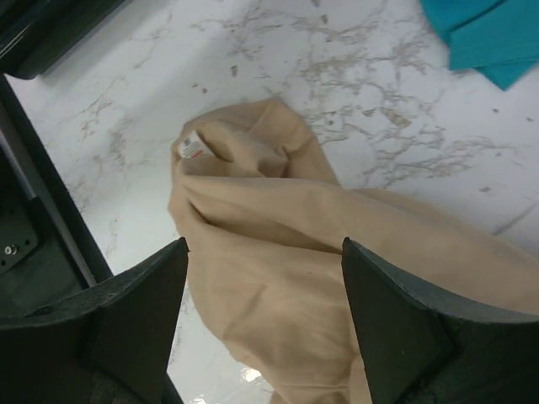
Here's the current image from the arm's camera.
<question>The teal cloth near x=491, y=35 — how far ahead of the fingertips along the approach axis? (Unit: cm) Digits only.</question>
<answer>15.2</answer>
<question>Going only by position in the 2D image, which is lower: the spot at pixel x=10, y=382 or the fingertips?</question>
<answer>the spot at pixel x=10, y=382</answer>
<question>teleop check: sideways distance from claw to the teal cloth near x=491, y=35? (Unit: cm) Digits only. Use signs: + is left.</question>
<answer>-15.7</answer>
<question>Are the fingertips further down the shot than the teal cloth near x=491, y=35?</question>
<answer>yes</answer>
